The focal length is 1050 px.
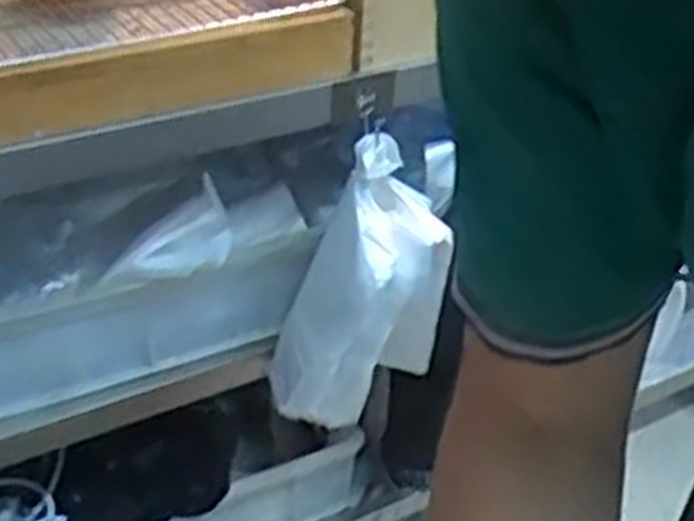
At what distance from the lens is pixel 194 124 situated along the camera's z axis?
888 millimetres

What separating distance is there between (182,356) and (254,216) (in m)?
0.157

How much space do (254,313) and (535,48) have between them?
31.56 inches

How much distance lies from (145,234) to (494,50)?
2.374ft

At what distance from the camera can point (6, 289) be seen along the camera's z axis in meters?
0.955

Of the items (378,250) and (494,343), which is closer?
(494,343)

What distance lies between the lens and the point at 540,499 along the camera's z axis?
0.413 m

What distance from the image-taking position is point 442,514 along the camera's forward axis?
0.418 metres

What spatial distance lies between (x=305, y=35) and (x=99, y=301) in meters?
0.315

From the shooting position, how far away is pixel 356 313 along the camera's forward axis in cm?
95.5

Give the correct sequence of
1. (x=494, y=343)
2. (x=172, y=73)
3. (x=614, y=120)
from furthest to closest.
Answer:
1. (x=172, y=73)
2. (x=494, y=343)
3. (x=614, y=120)

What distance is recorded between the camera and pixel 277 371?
3.336ft

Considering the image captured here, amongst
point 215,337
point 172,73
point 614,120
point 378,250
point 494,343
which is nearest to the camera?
point 614,120

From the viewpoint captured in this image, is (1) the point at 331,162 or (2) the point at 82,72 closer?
(2) the point at 82,72

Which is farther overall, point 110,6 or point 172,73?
point 110,6

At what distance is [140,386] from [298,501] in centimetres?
35.5

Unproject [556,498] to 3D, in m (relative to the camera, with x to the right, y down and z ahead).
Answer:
(0.082, 0.093, 0.415)

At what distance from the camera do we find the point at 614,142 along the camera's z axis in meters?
0.286

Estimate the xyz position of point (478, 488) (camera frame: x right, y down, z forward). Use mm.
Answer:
(52, 89, 413)

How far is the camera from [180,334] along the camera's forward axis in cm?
102.8

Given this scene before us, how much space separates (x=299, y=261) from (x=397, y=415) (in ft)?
0.741

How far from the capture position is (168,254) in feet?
3.251

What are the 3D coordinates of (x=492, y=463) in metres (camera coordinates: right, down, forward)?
(0.057, 0.079, 0.412)
